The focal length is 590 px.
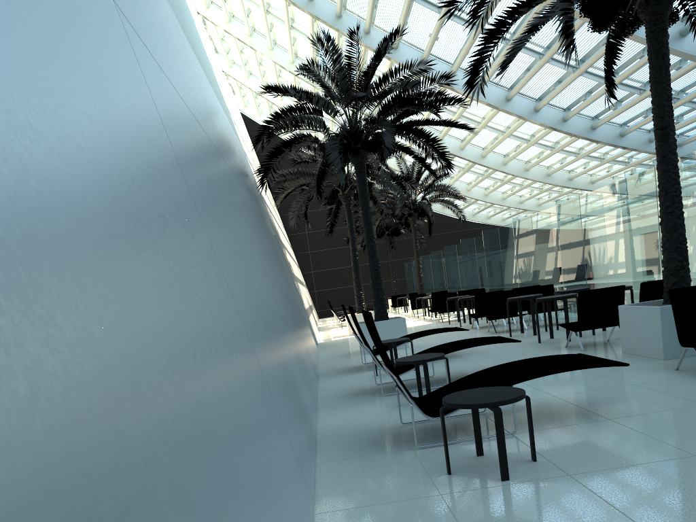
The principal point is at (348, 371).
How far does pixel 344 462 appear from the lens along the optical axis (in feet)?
15.5

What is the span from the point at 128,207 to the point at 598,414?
4.30 m

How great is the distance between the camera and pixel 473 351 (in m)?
10.5

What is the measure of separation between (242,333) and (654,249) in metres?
8.66

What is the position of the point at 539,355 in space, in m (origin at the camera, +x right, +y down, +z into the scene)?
(2.89, -0.24, 8.96)

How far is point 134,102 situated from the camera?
2.91m

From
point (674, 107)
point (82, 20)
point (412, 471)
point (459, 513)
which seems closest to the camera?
point (82, 20)

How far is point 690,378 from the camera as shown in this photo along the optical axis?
5.96 meters

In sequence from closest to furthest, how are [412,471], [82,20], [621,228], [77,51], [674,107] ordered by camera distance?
1. [77,51]
2. [82,20]
3. [412,471]
4. [621,228]
5. [674,107]

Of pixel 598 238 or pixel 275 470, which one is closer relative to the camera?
pixel 275 470

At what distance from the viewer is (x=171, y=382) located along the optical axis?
1.80 m

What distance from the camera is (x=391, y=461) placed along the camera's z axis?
4560 millimetres

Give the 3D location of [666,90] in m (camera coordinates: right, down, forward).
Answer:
(3.89, -3.43, 7.24)

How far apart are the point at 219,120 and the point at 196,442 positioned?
943 centimetres

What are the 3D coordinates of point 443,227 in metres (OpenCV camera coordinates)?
(6.01, -9.06, 37.32)

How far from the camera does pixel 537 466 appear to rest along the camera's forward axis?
13.0 ft

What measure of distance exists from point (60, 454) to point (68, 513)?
106 mm

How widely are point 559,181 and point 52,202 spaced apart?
26.4m

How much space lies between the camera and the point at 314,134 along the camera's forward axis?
32.5 metres

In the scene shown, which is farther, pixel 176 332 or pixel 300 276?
pixel 300 276

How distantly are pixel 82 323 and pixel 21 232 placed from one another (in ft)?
0.73

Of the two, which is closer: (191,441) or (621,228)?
(191,441)

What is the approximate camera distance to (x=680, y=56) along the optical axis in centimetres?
1277
